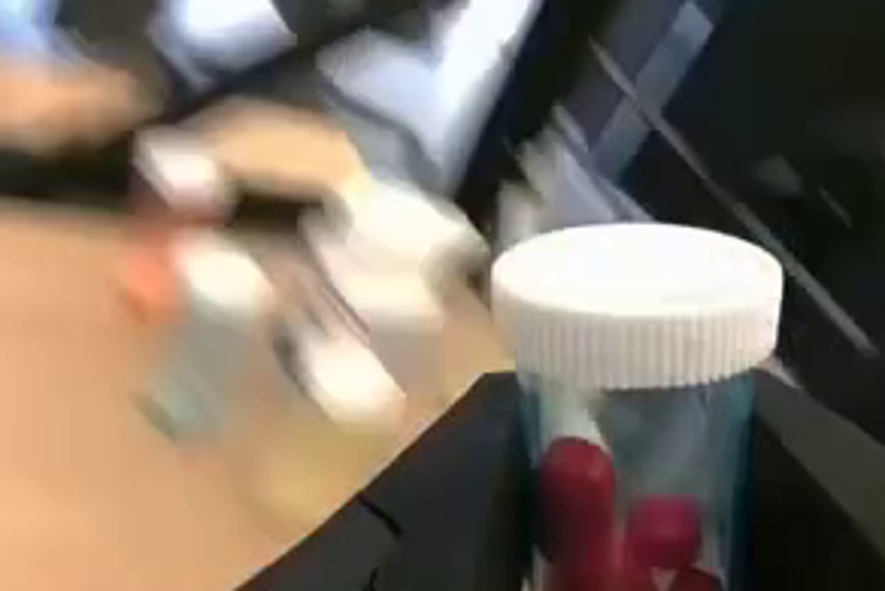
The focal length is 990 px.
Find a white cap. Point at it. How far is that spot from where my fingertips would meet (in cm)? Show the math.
Where the fingertips would meet: pixel (616, 420), depth ≈ 11.0 cm
White cap: pixel (631, 301), depth ≈ 8.4 cm
Ahead = object depth - fingertip depth = 8.4 - 11.0 = -2.6 cm
Right of the fingertips ≈ -0.1 cm
Down from the fingertips ≈ -1.5 cm
Total distance = √(ahead² + right² + down²) = √((-2.6)² + (-0.1)² + (-1.5)²) = 3.0 cm
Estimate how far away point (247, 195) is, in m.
0.515
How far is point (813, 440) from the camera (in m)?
0.085
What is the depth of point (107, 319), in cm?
35.7
